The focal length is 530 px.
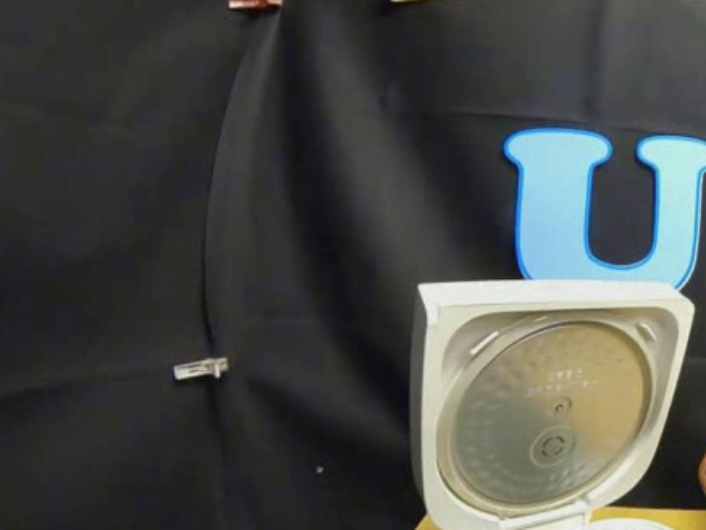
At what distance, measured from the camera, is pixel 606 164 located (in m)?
0.700

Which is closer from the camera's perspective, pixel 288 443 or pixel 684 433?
pixel 684 433

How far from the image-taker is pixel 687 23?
64.7cm

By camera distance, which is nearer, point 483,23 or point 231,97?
point 483,23

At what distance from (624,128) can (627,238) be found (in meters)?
0.199

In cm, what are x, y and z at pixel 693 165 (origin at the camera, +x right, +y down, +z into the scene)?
(49.1, -18.9, 64.2)

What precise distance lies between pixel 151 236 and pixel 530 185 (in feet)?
2.016

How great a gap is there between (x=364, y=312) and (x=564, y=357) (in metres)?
0.501

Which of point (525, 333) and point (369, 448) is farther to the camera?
point (369, 448)

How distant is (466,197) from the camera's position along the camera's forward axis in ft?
2.581

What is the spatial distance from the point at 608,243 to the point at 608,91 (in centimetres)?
28.1

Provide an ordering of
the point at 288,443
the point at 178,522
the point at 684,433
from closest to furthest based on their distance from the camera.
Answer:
the point at 684,433, the point at 178,522, the point at 288,443

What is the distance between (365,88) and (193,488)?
81.4 cm

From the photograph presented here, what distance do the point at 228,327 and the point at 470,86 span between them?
1.996 ft

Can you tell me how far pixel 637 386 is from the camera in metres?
0.380

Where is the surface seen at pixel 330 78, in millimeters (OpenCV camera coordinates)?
(-68, -369, 878)

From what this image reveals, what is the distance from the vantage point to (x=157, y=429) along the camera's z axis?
2.567 feet

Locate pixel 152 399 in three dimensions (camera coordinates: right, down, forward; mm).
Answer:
(-348, 223, 786)

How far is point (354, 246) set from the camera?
2.782ft

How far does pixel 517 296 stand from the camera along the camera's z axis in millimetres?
337

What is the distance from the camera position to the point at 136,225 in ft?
2.601

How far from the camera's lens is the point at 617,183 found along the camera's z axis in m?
0.692

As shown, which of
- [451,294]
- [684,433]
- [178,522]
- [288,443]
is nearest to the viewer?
[451,294]
